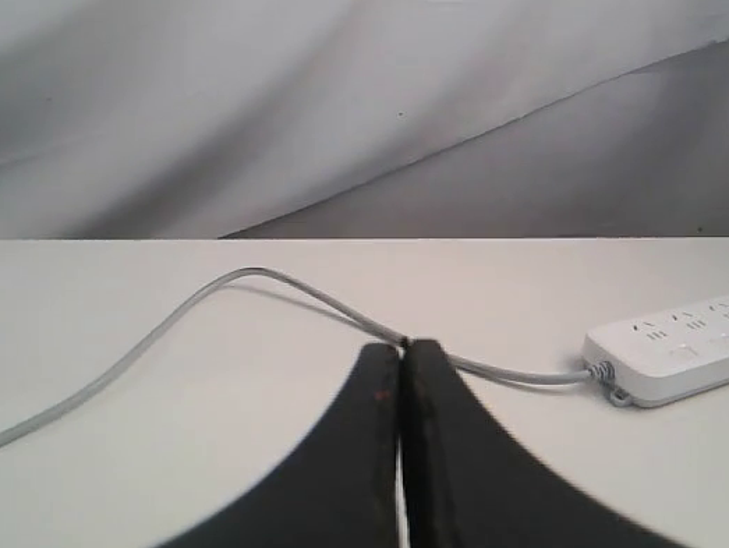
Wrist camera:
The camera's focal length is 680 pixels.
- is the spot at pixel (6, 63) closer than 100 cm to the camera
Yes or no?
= Yes.
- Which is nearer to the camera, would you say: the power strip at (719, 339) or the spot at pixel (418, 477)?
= spot at pixel (418, 477)
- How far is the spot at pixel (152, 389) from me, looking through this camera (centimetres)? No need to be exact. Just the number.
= 49
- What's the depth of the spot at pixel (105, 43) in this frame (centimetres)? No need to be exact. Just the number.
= 80
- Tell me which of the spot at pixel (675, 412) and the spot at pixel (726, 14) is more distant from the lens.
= spot at pixel (726, 14)
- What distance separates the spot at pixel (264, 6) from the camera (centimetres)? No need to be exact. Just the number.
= 82
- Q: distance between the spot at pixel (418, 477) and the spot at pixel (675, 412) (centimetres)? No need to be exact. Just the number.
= 44
